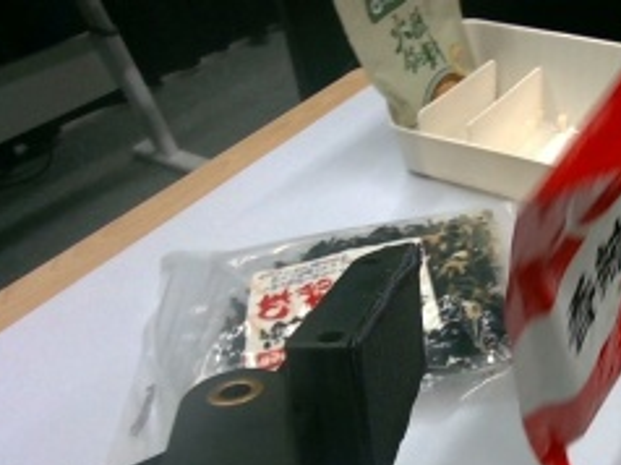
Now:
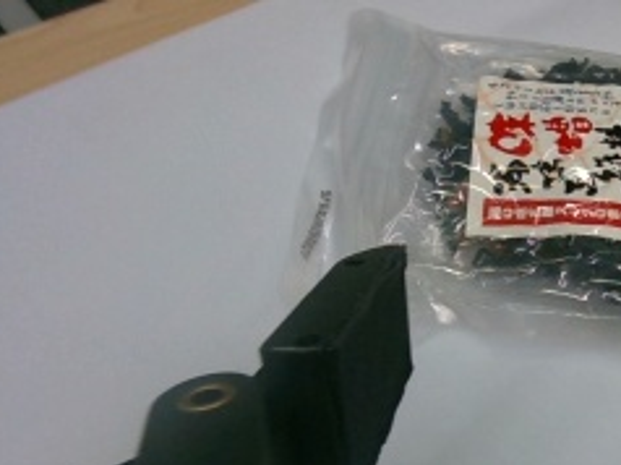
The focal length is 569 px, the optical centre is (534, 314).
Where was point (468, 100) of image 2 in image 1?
[244, 292]
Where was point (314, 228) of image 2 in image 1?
[143, 413]
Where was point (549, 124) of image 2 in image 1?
[301, 290]
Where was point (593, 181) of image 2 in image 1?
hidden
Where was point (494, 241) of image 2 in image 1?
hidden
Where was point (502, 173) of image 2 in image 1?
[268, 334]
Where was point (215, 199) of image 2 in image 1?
[64, 418]
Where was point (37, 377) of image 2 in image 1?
out of view
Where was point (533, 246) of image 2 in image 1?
hidden
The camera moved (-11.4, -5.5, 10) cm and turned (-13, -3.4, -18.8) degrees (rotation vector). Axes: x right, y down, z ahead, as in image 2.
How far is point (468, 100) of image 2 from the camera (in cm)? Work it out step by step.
Same point in image 1: (244, 292)
Lens distortion: small
Without the rotation = (244, 292) rotated by (13, 3.4, 18.8) degrees = (315, 73)
Parallax in x = 315 − 468 = -153 px
Pixels from centre = 315 − 534 = -219 px
Depth = (focal length × move right − pixels from centre × move ahead) / parallax = (569 × (-11.4) − (-219) × 10) / (-153) = (-6486.6 − (-2190)) / (-153) = -4296.6 / (-153) = 28.1 cm
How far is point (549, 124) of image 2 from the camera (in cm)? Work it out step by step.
Same point in image 1: (301, 290)
Lens distortion: small
Without the rotation = (301, 290) rotated by (13, 3.4, 18.8) degrees = (370, 89)
Parallax in x = 370 − 549 = -179 px
Pixels from centre = 370 − 534 = -164 px
Depth = (focal length × move right − pixels from centre × move ahead) / parallax = (569 × (-11.4) − (-164) × 10) / (-179) = (-6486.6 − (-1640)) / (-179) = -4846.6 / (-179) = 27.1 cm
